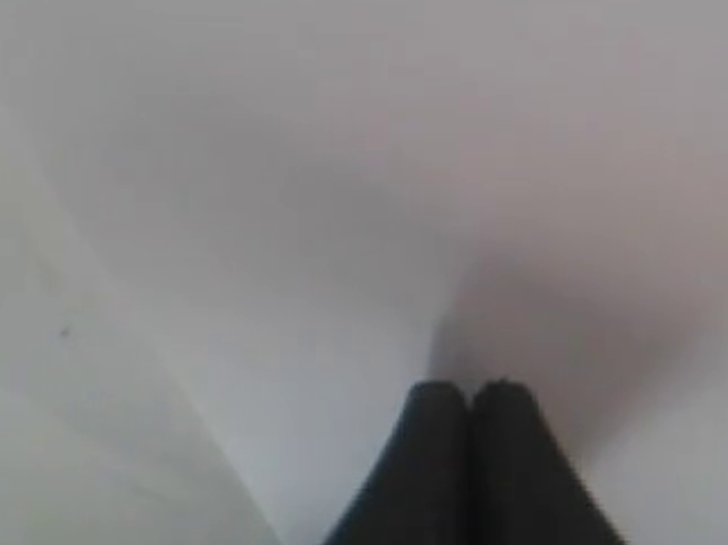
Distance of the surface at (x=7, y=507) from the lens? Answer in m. That's 0.122 meters.
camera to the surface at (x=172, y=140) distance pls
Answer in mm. Roughly 132 millimeters.
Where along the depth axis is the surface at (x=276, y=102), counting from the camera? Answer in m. The depth is 0.134 meters.
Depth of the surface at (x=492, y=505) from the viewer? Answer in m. Somewhere near 0.092 meters.
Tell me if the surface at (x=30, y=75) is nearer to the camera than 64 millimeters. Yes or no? no
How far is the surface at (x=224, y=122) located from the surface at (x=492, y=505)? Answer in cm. approx 6.1 centimeters
